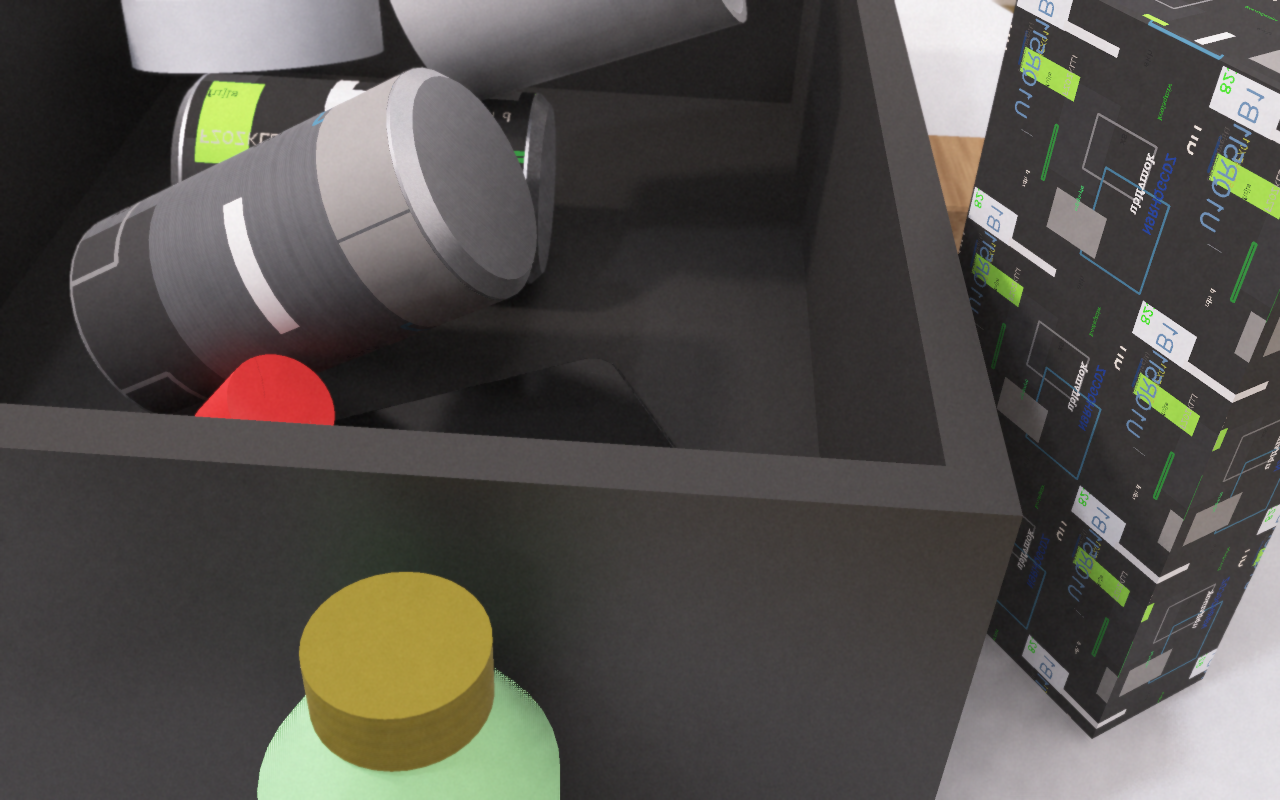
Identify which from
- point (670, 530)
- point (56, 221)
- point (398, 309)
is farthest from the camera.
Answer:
point (56, 221)

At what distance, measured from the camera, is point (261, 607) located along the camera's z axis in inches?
9.70

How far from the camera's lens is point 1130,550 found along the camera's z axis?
30.2 cm

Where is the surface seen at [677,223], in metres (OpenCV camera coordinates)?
(0.015, -0.068, 0.513)

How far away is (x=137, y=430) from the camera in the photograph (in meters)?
0.23

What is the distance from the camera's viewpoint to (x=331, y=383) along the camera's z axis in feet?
1.40

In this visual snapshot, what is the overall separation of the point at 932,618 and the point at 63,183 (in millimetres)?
388

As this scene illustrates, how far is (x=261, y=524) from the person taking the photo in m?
0.23

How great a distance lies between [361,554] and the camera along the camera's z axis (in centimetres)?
23.6

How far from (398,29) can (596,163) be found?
117mm

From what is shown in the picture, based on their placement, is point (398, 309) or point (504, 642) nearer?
point (504, 642)

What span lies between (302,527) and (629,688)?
70 millimetres

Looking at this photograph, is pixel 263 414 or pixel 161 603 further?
pixel 263 414

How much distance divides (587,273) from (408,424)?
4.37 inches

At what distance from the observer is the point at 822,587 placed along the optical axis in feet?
0.77

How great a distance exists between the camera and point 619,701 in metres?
0.26

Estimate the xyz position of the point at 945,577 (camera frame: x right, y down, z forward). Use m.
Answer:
(0.054, 0.031, 0.232)
